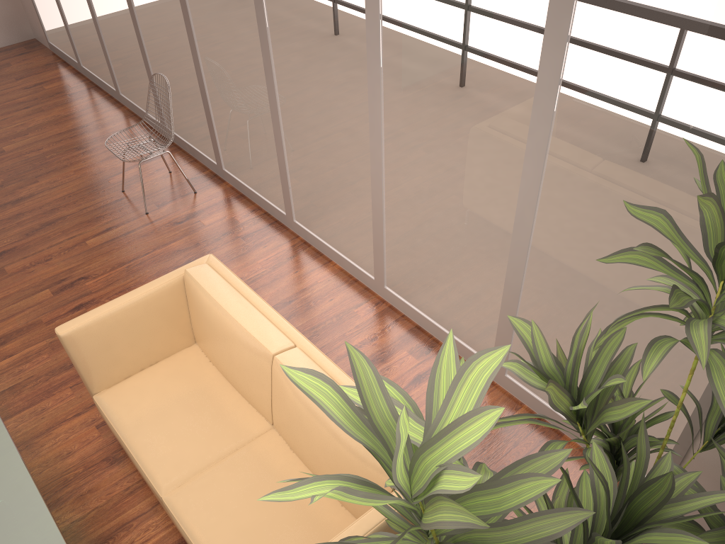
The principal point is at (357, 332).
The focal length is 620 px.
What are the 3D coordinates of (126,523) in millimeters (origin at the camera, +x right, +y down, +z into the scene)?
(-1145, 941, 3089)

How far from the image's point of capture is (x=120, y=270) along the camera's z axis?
4.52 metres

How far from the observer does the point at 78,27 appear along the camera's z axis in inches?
252

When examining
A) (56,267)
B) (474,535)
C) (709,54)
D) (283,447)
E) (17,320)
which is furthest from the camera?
(56,267)

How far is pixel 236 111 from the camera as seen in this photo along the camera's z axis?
4.54 m

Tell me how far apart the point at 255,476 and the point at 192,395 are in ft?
1.96

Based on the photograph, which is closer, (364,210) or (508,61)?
(508,61)

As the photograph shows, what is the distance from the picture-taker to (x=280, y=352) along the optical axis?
2736 millimetres

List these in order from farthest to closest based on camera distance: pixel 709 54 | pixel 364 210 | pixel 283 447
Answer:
1. pixel 364 210
2. pixel 283 447
3. pixel 709 54

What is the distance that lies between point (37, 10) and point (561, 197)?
7.30 meters

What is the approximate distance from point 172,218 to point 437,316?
2429 millimetres

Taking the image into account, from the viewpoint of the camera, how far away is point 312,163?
13.3 feet

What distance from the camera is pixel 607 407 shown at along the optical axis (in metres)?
1.83

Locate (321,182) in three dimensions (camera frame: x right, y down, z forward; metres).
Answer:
(-0.24, -0.98, 4.07)

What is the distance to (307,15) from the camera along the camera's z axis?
3330 millimetres

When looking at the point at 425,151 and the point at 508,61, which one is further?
the point at 425,151

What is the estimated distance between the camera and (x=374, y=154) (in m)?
3.45

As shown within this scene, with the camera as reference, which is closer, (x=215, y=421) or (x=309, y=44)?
(x=215, y=421)

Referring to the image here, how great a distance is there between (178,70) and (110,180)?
44.6 inches

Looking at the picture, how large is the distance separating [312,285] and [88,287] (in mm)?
1583

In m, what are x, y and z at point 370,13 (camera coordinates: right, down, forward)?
(0.06, -1.50, 2.94)

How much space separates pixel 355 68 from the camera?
3235 mm

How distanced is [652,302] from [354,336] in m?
1.89
